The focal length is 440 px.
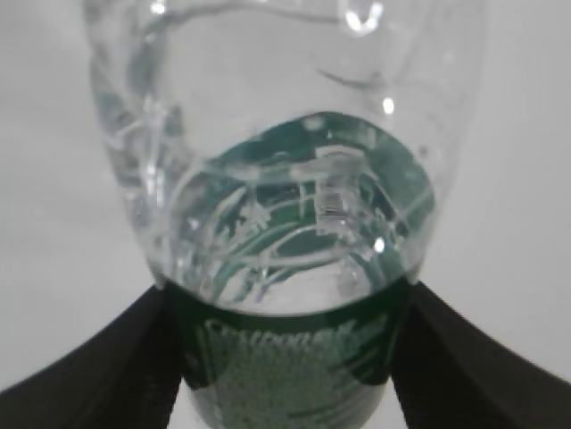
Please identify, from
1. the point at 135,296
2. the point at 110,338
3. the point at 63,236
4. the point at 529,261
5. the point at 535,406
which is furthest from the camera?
the point at 529,261

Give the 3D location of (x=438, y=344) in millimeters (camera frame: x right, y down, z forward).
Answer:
(29, 28, 85)

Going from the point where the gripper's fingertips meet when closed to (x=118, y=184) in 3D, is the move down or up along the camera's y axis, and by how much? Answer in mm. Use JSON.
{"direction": "up", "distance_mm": 33}

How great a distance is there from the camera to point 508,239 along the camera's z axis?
32.9 centimetres

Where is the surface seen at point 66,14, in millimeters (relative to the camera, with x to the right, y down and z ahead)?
(-93, -77, 185)

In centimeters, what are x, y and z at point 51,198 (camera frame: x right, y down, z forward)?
(-11.2, 0.0, 21.0)

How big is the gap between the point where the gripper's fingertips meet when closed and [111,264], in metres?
0.168

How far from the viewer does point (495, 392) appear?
0.067m

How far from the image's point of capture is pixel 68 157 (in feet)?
0.688

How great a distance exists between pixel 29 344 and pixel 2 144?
0.112 m

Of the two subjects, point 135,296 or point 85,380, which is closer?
point 85,380

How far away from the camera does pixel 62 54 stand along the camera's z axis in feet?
0.623

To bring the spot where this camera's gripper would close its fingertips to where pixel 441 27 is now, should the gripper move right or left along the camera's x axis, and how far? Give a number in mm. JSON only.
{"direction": "right", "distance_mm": 107}

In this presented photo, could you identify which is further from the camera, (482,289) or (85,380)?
(482,289)

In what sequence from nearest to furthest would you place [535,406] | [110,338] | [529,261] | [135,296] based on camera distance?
[535,406] < [110,338] < [135,296] < [529,261]

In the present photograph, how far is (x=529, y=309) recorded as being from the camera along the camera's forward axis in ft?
1.104

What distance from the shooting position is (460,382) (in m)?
0.075

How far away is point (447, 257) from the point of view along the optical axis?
0.328 meters

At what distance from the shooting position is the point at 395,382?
0.111 meters

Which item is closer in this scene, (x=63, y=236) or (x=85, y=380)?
(x=85, y=380)

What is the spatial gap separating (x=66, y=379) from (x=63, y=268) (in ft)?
0.592

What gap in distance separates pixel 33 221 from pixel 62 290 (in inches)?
1.88

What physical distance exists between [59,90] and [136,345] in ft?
0.501

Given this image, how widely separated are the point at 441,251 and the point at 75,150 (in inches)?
9.93

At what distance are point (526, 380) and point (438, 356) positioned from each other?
1.7 centimetres

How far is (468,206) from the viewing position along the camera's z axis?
0.322m

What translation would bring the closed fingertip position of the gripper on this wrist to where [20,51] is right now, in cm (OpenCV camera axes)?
(-10.6, -8.4, 5.5)
